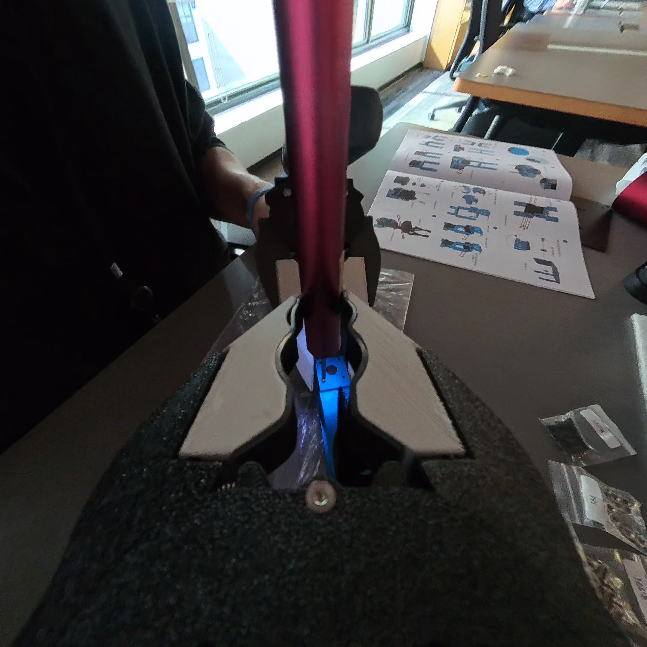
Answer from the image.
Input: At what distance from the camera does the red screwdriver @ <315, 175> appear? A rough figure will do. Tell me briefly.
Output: About 0.09 meters.
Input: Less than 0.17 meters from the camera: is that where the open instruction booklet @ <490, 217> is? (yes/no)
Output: No
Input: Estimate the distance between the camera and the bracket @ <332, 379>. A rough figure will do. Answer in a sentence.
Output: The bracket @ <332, 379> sits about 0.16 meters away.
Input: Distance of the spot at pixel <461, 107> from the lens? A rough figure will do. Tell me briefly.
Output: About 2.74 meters from the camera.
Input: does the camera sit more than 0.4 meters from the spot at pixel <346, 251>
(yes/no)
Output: No
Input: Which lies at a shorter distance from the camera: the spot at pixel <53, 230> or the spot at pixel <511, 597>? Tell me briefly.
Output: The spot at pixel <511, 597>, I think.
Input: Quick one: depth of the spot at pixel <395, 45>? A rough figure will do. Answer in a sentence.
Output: It's 3.19 meters away.
